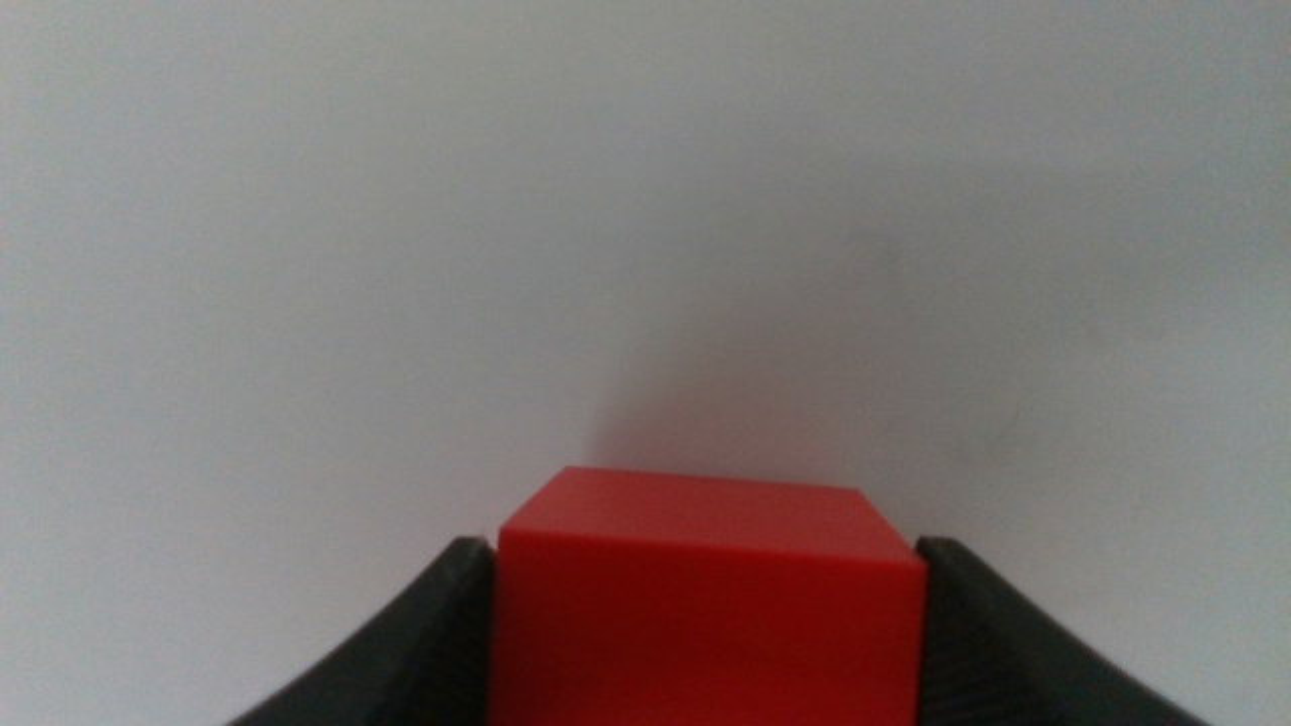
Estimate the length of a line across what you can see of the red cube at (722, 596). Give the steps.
True span: about 5.0 cm
Endpoints: (495, 596), (922, 596)
Apparent span = 922 - 495 = 427 px
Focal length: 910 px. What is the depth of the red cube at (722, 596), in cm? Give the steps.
Distance from the camera = focal length * true span / apparent span = 910 * 5.0 / 427 = 10.7 cm
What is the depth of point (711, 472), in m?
0.166
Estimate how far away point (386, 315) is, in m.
0.169
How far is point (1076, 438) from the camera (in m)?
0.162
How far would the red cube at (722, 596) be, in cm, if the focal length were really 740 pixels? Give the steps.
Distance from the camera = focal length * true span / apparent span = 740 * 5.0 / 427 = 8.7 cm
